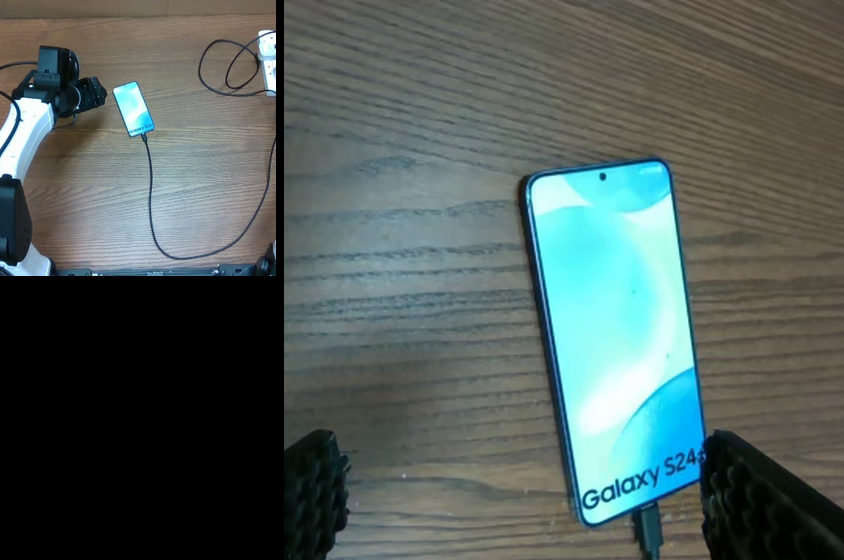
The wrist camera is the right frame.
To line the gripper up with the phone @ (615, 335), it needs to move 5 cm to the right.
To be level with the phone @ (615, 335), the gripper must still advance 12 cm.
